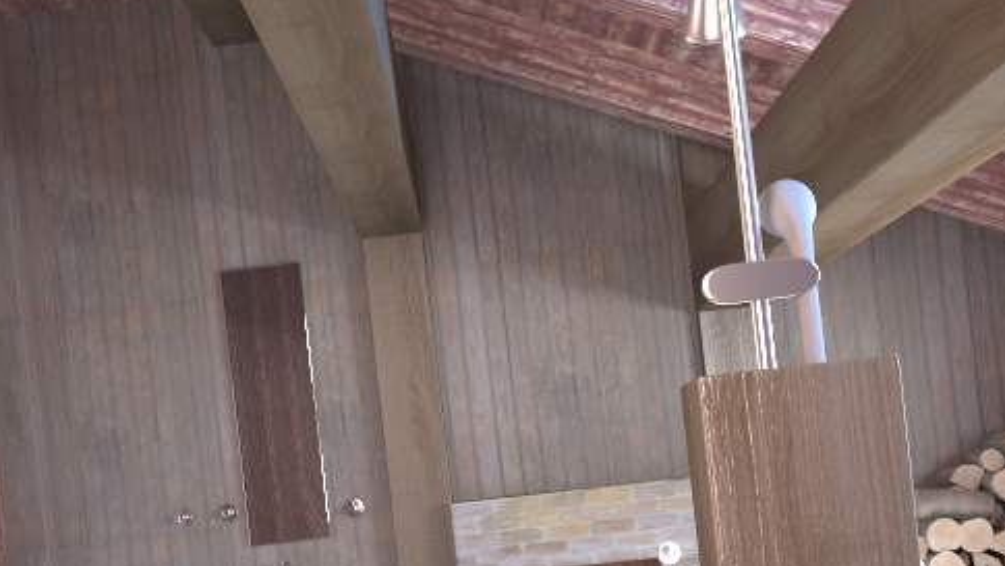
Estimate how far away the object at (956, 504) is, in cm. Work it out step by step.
Edges: (915, 505), (997, 503)
Physical span ≈ 32.5 cm
Span in the image = √((997 - 915)² + (505 - 503)²) = 82 px
Focal length ≈ 1840 px
Distance = focal length · physical span / span in the image = 1840 · 32.5 / 82 = 729.3 cm
